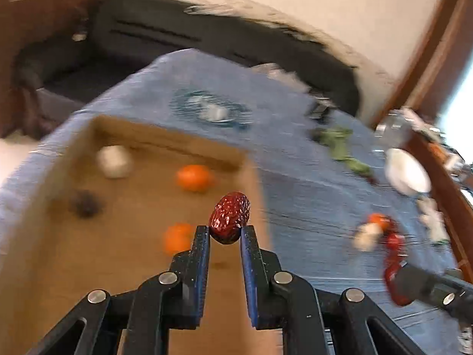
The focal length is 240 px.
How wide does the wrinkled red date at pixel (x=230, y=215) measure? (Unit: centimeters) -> 2.0
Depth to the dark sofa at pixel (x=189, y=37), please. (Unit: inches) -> 47.2
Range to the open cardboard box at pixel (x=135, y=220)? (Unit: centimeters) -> 21.4
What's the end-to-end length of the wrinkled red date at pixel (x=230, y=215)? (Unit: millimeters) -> 31
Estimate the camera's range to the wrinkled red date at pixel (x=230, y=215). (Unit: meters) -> 0.123
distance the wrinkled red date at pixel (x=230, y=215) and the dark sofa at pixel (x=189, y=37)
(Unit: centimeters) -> 135.7
